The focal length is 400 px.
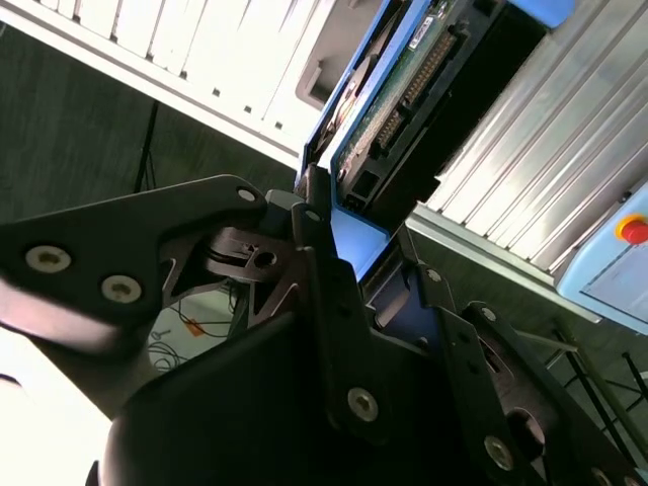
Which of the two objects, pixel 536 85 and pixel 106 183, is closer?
pixel 536 85

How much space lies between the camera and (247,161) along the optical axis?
4.278 feet

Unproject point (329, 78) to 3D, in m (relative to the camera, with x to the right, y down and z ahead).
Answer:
(0.007, -0.177, 0.435)

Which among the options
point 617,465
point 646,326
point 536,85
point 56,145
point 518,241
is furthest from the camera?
point 56,145

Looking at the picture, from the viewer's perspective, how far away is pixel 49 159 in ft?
4.301

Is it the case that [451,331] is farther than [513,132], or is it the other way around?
[513,132]

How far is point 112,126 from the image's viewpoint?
1.247 metres

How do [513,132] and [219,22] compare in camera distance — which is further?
[513,132]

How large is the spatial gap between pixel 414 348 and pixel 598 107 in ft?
1.646

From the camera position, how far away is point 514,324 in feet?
5.376

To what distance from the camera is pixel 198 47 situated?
43.0 cm

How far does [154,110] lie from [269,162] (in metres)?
0.378

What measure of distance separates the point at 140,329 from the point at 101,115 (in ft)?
4.576

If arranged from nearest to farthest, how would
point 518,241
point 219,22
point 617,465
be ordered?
point 617,465
point 219,22
point 518,241

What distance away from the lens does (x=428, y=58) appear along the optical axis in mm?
113

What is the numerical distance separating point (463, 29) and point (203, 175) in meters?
1.310

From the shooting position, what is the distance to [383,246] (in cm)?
13.5

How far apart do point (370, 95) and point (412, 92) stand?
0.034 meters

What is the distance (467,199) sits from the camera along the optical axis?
0.520m

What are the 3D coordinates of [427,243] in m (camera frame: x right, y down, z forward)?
(0.385, 0.009, 1.472)

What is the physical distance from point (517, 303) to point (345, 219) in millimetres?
1651

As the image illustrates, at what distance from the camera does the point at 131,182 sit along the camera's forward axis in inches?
53.19

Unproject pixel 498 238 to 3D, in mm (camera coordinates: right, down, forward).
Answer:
(242, -4, 550)
